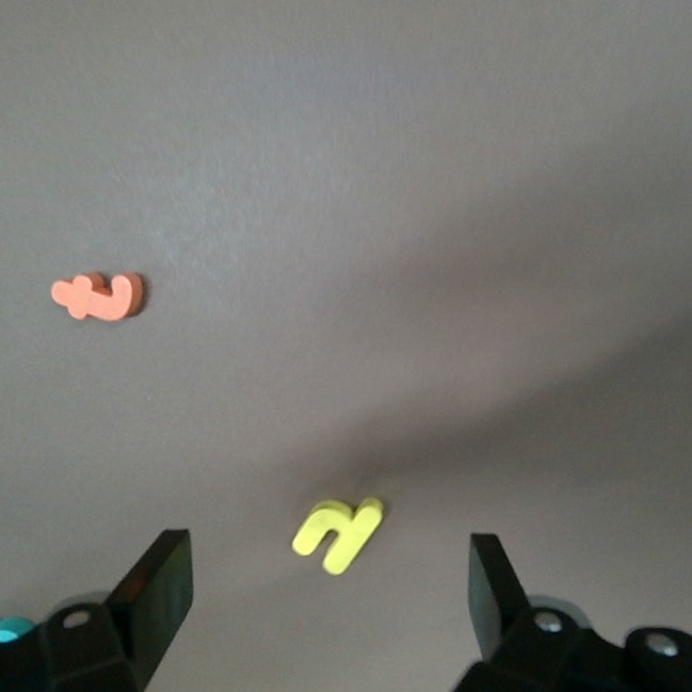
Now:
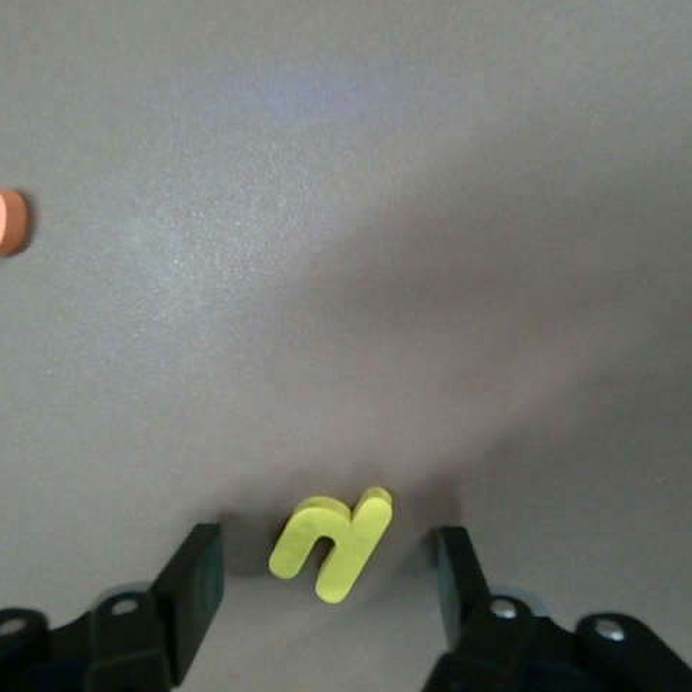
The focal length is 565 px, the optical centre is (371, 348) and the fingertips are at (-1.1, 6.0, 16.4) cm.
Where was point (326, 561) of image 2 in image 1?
[332, 545]
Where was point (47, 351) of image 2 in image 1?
[149, 382]
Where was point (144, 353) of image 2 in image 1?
[213, 374]
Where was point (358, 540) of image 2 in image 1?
[356, 533]
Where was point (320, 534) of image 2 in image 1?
[329, 527]
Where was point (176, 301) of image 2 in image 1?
[243, 332]
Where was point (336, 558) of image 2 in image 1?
[340, 544]
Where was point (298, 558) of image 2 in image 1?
[313, 542]
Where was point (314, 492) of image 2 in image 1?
[328, 496]
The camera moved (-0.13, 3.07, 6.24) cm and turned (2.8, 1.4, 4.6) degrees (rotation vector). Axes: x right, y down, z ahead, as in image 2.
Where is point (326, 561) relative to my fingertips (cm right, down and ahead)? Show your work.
Match in image 1: (332, 545)
Lens distortion: small
Without the rotation = (332, 545) rotated by (-2.8, -1.4, -4.6) degrees = (335, 580)
Parallax in y = 580 − 561 = 19 px
Pixels from centre = 580 − 348 = 232 px
Depth = (focal length × move down − pixels from centre × move ahead) ÷ parallax = (565 × 3.07 − 232 × 6.24) ÷ 19 = (1734.55 − 1447.68) ÷ 19 = 286.87 ÷ 19 = 15.1 cm
Right of the camera = (x − centre x) × depth ÷ focal length = (326 − 371) × 15.1 ÷ 565 = -1.2 cm
Down from the camera = (y − centre y) × depth ÷ focal length = (561 − 348) × 15.1 ÷ 565 = 5.7 cm
From the fingertips = (right, down, depth) − fingertips = (-1.2, 5.7, 15.1) − (-1.1, 6.0, 16.4) = (-0.1, -0.3, -1.3) cm
Would closing now pinch that exact spot? yes
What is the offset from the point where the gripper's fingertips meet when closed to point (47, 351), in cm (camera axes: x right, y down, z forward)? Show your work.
Match in image 1: (149, 382)
Lens distortion: small
Without the rotation = (149, 382) rotated by (-2.8, -1.4, -4.6) degrees = (136, 429)
Parallax in x = 136 − 47 = 89 px
Pixels from centre = 136 − 371 = -235 px
Depth = (focal length × move right − pixels from centre × move ahead) ÷ parallax = (565 × (-0.13) − (-235) × 6.24) ÷ 89 = (-73.45 − (-1466.4)) ÷ 89 = 1392.95 ÷ 89 = 15.7 cm
Right of the camera = (x − centre x) × depth ÷ focal length = (47 − 371) × 15.7 ÷ 565 = -9.0 cm
Down from the camera = (y − centre y) × depth ÷ focal length = (351 − 348) × 15.7 ÷ 565 = 0.1 cm
From the fingertips = (right, down, depth) − fingertips = (-9.0, 0.1, 15.7) − (-1.1, 6.0, 16.4) = (-7.9, -5.9, -0.7) cm
Would closing now pinch that exact spot? no
